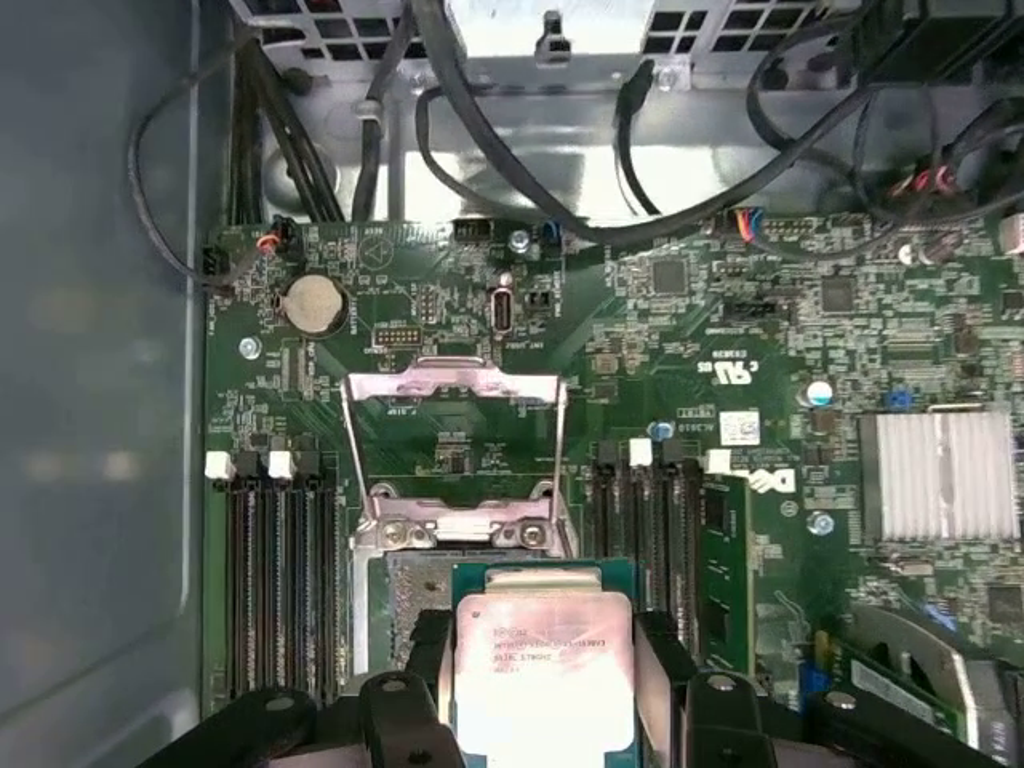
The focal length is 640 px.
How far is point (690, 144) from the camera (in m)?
0.237
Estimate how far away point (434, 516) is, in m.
0.212
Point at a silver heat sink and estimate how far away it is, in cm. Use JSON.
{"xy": [935, 471], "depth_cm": 20.6}
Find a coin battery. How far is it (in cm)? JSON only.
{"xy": [314, 300], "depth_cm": 21.6}
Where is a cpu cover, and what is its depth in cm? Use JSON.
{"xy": [455, 384], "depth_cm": 21.8}
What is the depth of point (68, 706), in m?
0.155
